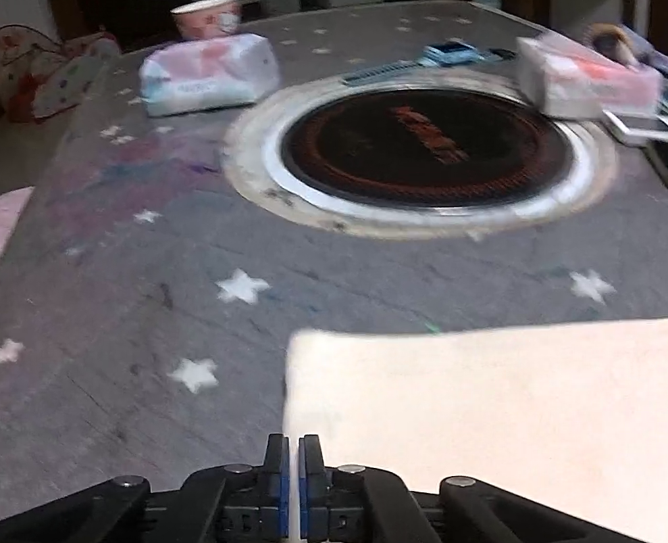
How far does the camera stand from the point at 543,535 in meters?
0.07

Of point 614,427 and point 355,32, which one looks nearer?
point 614,427

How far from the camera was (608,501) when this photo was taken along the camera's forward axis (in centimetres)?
13.9

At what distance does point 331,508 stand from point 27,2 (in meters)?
4.22

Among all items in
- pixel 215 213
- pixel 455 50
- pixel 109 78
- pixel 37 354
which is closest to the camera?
pixel 37 354

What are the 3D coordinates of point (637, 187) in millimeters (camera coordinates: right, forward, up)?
(219, 310, 65)

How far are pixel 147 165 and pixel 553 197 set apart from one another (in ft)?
1.03

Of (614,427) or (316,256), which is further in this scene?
(316,256)

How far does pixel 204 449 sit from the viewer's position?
18.4 cm

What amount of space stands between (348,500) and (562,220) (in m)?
0.24

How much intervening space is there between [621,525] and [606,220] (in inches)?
8.05

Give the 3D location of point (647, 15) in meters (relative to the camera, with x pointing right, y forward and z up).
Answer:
(1.578, 1.908, 1.311)

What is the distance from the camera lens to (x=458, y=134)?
39.0 centimetres

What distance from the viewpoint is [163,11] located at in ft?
12.90

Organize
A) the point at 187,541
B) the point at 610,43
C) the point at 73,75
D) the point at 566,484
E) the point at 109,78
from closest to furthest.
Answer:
the point at 187,541, the point at 566,484, the point at 610,43, the point at 109,78, the point at 73,75

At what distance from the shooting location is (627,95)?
0.37m

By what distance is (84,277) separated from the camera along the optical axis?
0.929 ft

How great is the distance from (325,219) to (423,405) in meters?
0.15

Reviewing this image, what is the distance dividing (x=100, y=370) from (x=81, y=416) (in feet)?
0.09

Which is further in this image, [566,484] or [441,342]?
[441,342]

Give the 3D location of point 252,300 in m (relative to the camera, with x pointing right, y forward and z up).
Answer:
(-0.041, 0.251, -0.014)

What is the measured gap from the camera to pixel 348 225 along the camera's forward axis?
295mm

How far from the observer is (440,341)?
0.688 ft
